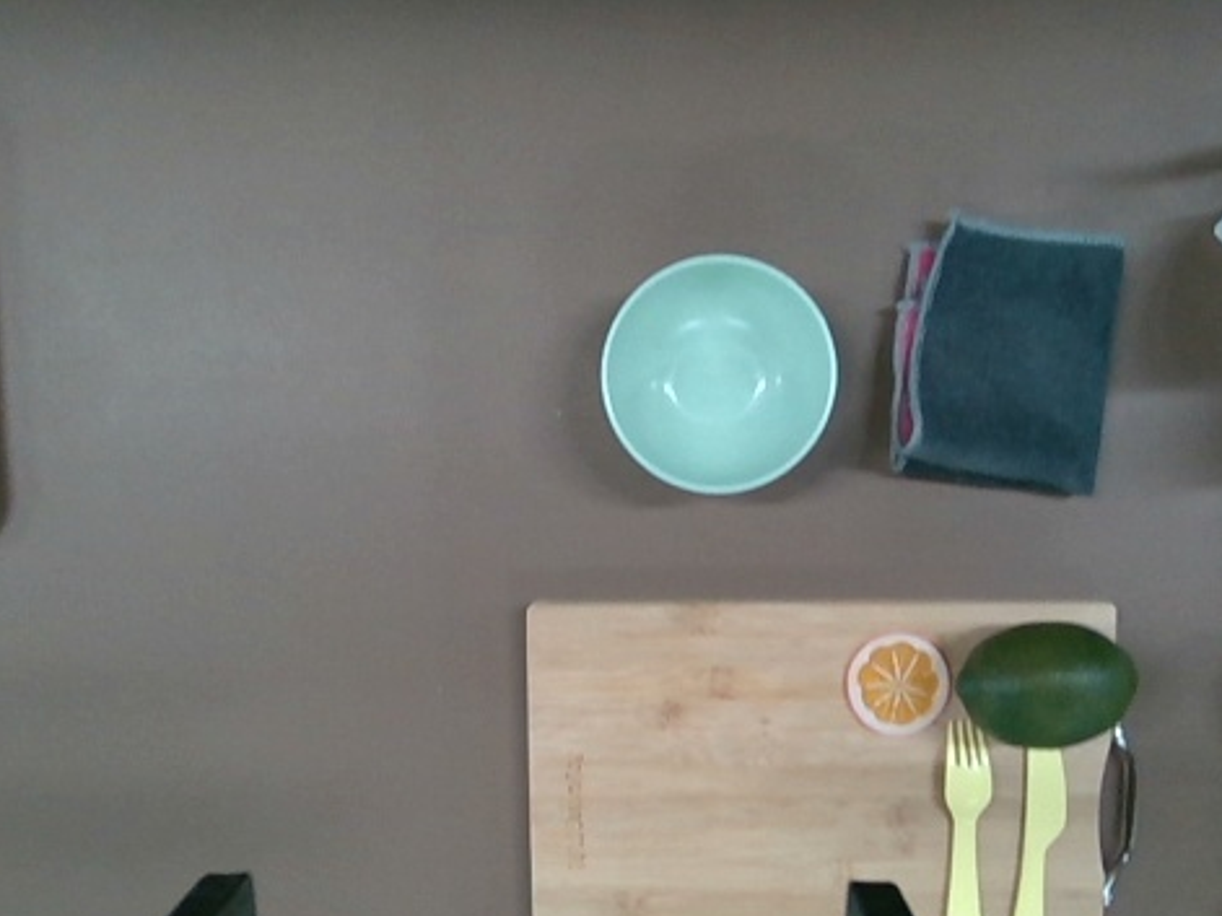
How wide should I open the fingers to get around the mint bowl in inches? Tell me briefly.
Best guess: 5 inches.
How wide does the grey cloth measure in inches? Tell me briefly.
5 inches wide.
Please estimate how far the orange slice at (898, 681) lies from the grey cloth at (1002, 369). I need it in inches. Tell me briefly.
Looks like 7 inches.
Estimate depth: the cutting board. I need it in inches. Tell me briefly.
23 inches, roughly.
